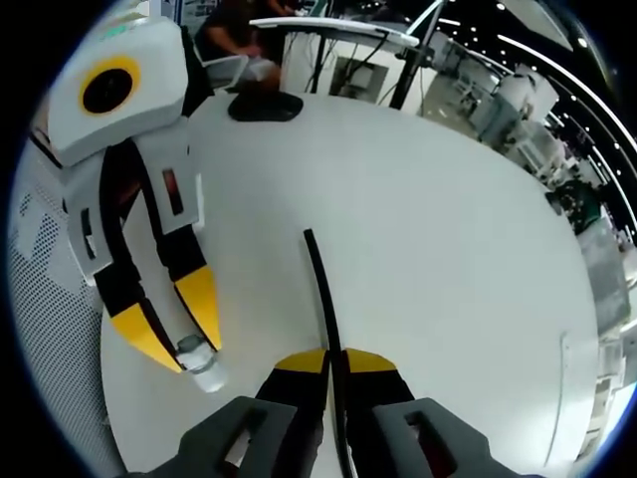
depth separation the gland at 201,363 to the spot at pixel 219,298 (cm)	4.0
3D distance between the gland at 201,363 and the spot at pixel 322,279 (cm)	9.4
sensor-to-spot at pixel 203,329 distance (cm)	9.1
